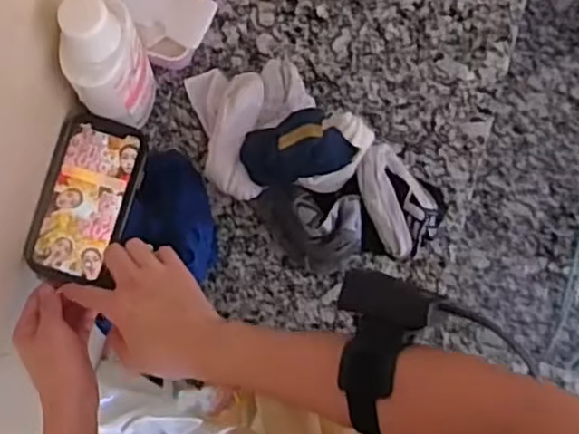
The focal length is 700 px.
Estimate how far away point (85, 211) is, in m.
0.64
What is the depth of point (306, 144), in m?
0.61
